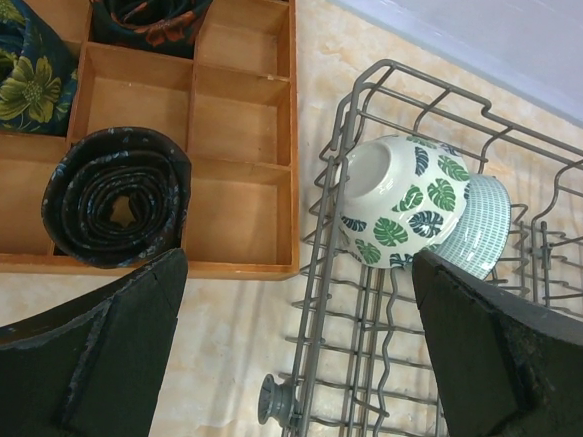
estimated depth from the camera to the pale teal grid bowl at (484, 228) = 0.28m
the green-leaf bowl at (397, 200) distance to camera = 0.28m
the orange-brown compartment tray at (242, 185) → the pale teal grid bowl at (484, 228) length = 0.20m
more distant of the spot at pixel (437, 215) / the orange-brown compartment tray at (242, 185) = The orange-brown compartment tray at (242, 185)
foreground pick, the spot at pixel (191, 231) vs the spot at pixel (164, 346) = The spot at pixel (164, 346)
